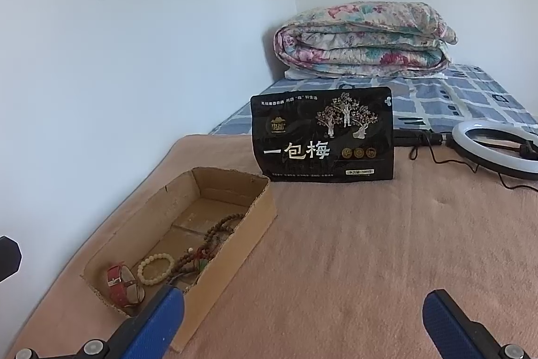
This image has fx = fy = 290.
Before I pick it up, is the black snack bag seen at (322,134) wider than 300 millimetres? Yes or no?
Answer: no
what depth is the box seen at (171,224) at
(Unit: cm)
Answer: ~43.7 centimetres
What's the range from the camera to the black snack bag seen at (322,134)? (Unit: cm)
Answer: ~46.5 centimetres
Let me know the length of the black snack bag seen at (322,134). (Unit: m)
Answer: ~0.232 metres
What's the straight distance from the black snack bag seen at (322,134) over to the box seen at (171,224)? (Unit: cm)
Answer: ~28.7 centimetres
